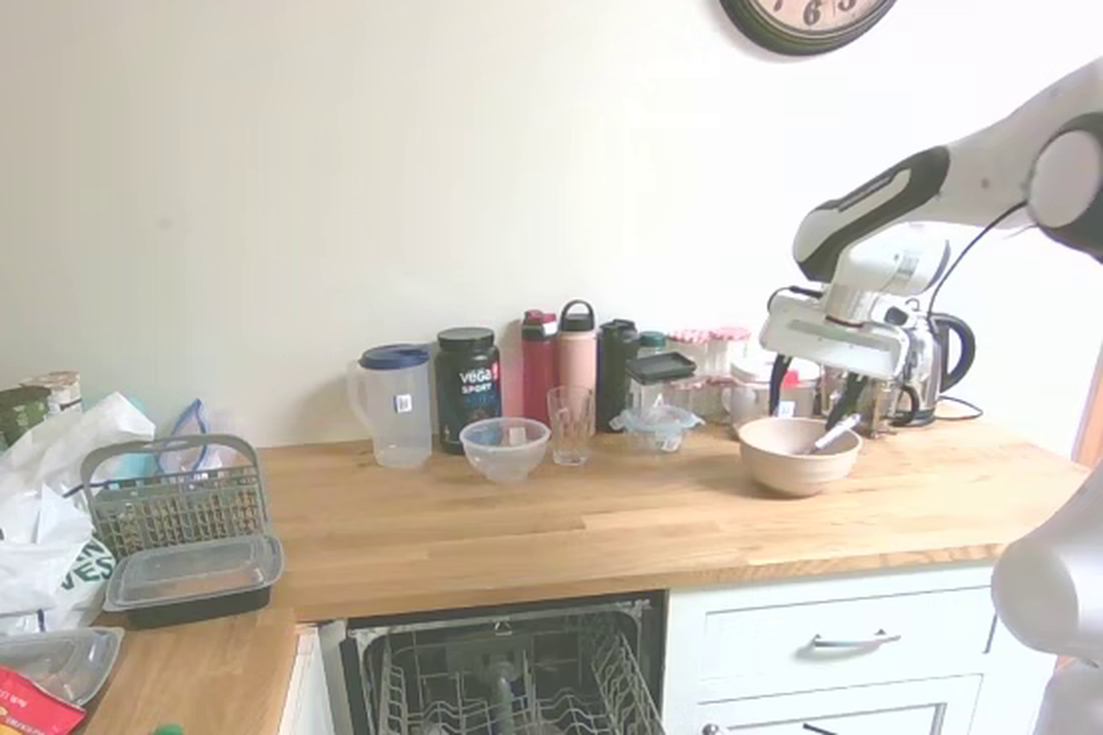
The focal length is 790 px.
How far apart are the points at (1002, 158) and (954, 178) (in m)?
0.06
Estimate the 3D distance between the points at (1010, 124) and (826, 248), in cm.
24.5
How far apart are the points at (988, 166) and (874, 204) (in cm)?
13.2
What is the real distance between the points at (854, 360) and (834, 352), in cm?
3.0
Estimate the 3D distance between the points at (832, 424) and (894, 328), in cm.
16.2
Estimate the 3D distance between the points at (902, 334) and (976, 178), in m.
0.36
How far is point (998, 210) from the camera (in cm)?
77.3
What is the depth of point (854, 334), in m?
1.12
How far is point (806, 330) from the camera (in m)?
1.14
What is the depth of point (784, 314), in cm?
113.2
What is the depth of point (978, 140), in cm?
77.2
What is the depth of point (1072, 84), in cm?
66.5
